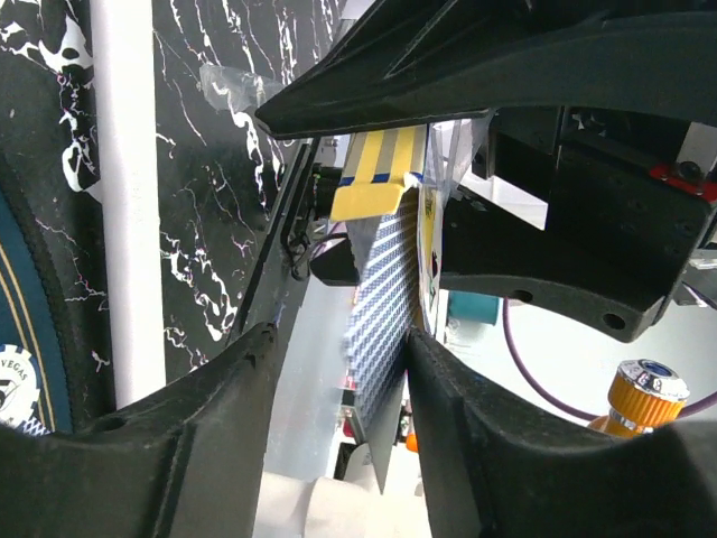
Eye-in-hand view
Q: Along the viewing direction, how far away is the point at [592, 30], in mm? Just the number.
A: 111
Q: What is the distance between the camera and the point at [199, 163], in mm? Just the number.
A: 328
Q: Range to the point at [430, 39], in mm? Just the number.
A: 138
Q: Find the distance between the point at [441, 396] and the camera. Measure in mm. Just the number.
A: 88
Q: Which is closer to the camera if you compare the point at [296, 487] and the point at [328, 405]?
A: point at [296, 487]
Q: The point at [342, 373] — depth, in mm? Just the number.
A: 880
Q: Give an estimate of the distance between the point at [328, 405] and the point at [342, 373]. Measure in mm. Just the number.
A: 84
